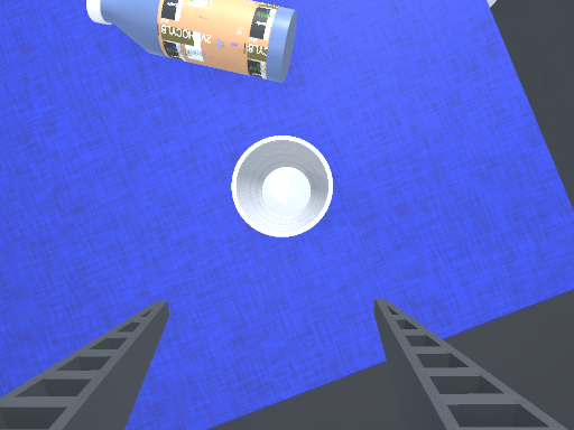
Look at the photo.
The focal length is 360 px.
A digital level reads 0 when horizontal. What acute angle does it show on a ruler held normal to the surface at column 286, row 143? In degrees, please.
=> 6
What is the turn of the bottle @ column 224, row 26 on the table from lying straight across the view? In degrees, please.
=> 13
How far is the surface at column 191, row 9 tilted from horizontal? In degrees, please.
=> 2
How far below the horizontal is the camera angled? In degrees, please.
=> 87
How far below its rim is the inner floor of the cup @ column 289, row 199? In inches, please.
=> 3
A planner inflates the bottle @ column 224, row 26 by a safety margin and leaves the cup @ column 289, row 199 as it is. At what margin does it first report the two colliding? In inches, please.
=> 3
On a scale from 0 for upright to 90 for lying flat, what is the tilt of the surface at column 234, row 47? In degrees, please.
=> 50
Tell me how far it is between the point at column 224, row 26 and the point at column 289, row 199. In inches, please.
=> 7
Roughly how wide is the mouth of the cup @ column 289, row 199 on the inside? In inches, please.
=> 3
